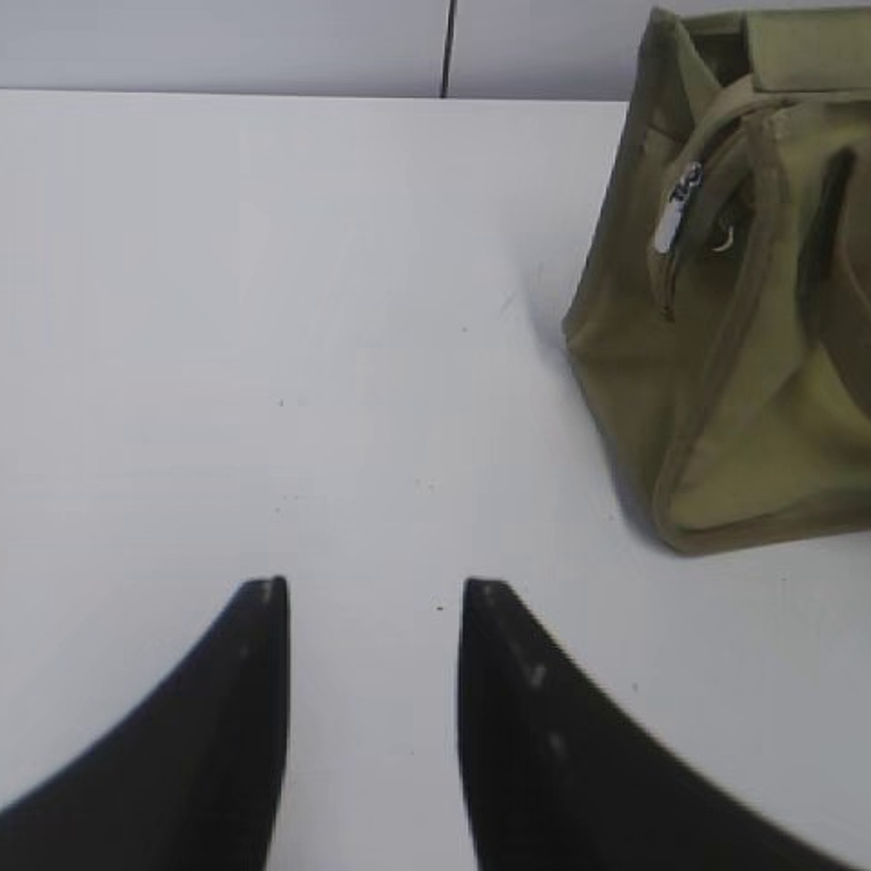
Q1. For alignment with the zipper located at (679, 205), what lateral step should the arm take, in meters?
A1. 0.126 right

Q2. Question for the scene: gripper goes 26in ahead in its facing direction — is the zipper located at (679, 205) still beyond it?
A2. no

